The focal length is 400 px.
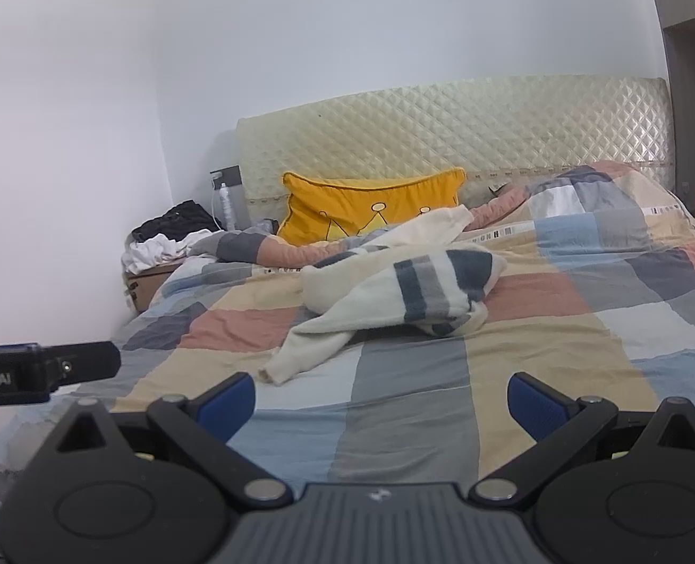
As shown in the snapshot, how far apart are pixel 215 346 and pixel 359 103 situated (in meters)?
1.11

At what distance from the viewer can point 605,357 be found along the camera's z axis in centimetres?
46.1

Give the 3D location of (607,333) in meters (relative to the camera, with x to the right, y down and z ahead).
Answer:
(0.407, 0.082, 0.513)

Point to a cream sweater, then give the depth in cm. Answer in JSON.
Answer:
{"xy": [375, 287], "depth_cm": 67.5}

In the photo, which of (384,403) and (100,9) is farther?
(100,9)

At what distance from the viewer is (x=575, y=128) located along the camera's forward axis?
1238 millimetres

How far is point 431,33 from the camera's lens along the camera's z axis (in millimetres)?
1353

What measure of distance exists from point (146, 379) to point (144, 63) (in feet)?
5.75

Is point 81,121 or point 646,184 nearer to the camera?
point 646,184

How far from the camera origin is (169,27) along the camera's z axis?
1569 millimetres

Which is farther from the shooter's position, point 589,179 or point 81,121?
point 81,121

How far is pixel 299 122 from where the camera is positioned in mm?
1508

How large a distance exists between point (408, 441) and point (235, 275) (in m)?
0.82

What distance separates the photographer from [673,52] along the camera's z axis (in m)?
1.02

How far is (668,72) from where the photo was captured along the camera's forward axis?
1.07 m

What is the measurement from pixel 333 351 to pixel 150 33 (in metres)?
2.04

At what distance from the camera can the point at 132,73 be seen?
60.29 inches

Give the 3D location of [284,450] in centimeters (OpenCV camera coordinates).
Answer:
(-8.1, 20.5, 44.4)
